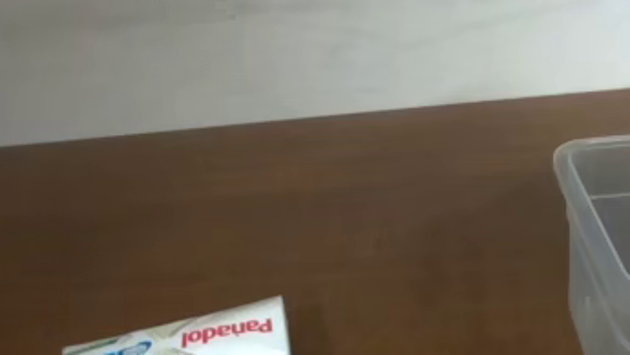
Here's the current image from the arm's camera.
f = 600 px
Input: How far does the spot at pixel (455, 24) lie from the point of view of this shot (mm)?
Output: around 576 mm
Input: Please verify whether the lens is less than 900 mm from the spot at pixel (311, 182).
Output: yes
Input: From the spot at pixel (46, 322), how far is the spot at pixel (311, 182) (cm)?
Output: around 22.2 cm
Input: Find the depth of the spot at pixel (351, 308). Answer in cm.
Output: around 36.6 cm
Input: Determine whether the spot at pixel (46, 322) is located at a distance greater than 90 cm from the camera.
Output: no
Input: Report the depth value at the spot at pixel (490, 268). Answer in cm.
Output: around 37.4 cm
